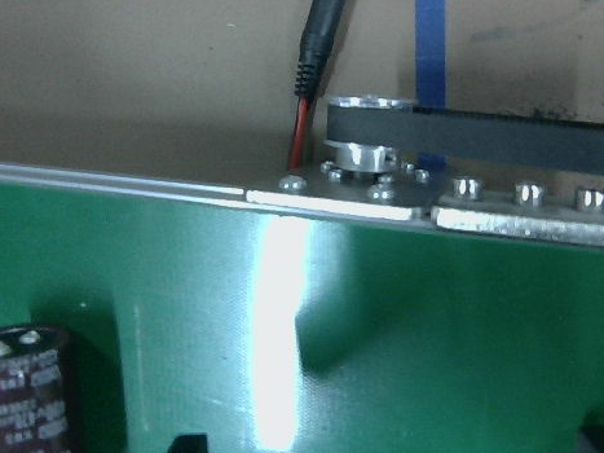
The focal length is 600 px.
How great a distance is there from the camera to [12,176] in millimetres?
194

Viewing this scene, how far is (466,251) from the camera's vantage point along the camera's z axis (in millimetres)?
144

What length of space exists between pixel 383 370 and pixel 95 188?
0.327ft

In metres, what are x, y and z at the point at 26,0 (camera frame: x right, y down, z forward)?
(-0.113, -0.093, 0.252)

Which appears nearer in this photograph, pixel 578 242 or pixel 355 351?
pixel 578 242

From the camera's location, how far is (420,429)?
160 millimetres

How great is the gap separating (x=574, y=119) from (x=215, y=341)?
5.24 inches

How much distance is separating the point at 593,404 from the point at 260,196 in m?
0.099

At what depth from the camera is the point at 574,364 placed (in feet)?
0.460

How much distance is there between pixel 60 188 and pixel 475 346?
130 mm

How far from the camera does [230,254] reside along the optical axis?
169 millimetres

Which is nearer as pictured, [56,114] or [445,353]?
[445,353]

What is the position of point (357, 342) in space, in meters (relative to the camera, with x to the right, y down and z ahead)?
(0.015, 0.031, 0.161)

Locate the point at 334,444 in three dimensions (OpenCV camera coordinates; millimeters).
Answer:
(9, 62, 171)

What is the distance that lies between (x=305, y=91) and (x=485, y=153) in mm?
80

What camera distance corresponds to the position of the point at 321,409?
0.170 m

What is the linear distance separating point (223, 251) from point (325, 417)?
0.055 metres

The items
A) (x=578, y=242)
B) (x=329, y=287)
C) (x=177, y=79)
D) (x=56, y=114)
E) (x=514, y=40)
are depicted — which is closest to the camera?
(x=578, y=242)

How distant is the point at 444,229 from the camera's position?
0.144 meters

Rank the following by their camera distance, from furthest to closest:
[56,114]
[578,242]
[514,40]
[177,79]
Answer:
[56,114], [177,79], [514,40], [578,242]

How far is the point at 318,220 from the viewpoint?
6.15 inches

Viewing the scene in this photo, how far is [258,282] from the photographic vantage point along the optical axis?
0.552 feet

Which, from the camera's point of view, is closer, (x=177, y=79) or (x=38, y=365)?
(x=38, y=365)
